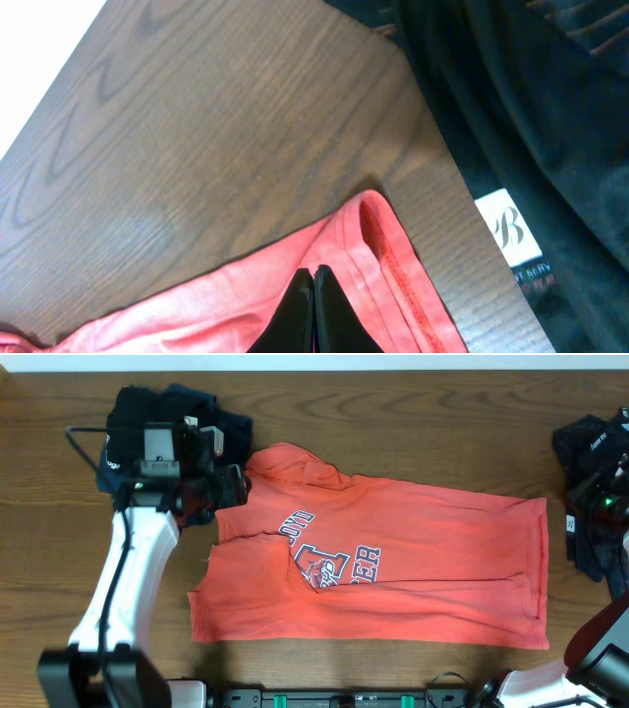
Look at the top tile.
In the real world, how long is the white label near (510, 231) in cm? Roughly is fine. Don't use digits.
=> four centimetres
Estimate how far from the lens the white label near (510, 231) is. (in cm) Roughly is fine. Don't use digits.
=> sixteen centimetres
